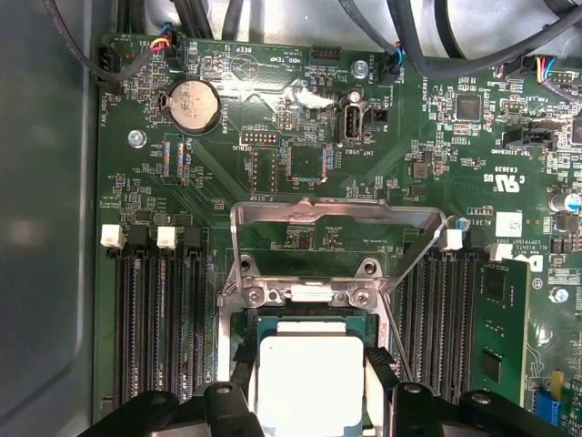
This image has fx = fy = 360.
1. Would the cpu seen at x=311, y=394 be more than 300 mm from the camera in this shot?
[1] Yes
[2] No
2
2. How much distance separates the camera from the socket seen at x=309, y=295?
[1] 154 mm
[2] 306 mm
1
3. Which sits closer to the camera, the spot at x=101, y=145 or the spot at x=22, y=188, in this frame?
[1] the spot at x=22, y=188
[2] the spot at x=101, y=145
1
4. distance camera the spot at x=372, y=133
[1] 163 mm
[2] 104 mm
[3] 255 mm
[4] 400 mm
1
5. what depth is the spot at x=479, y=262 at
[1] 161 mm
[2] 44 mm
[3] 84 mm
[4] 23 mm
1
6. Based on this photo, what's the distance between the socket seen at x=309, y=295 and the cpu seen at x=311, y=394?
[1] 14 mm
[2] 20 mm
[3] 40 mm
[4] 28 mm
3
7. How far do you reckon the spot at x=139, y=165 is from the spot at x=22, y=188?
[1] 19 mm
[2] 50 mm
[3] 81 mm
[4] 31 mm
2
